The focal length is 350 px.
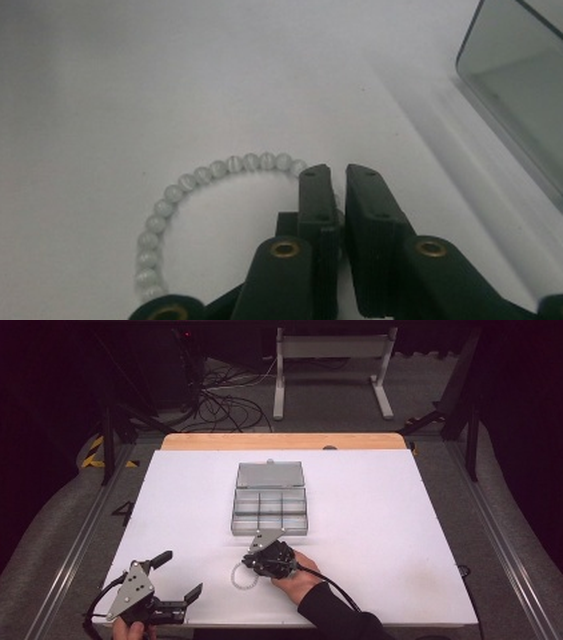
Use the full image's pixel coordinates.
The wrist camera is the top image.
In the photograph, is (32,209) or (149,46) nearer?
(32,209)

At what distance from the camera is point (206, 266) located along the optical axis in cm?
10.7

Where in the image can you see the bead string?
(204, 176)

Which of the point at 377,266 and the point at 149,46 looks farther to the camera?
the point at 149,46

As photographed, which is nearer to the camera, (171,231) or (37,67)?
(171,231)

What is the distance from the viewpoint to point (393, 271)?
0.069 m

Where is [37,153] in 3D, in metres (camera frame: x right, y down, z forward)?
(-0.091, -0.002, 0.134)

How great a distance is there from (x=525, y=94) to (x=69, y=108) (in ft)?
0.552

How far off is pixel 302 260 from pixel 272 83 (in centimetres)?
9.9

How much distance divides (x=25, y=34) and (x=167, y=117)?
94 millimetres

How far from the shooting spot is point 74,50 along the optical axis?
16.5 cm

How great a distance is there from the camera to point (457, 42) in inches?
6.12

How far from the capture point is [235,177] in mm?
123

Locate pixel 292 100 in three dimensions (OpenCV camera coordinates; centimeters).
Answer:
(0.4, -2.4, 14.1)

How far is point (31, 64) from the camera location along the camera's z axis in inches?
6.34

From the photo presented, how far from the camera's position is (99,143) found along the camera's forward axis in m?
0.135

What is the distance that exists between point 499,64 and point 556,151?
0.033 meters

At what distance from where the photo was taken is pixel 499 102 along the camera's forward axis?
120 mm
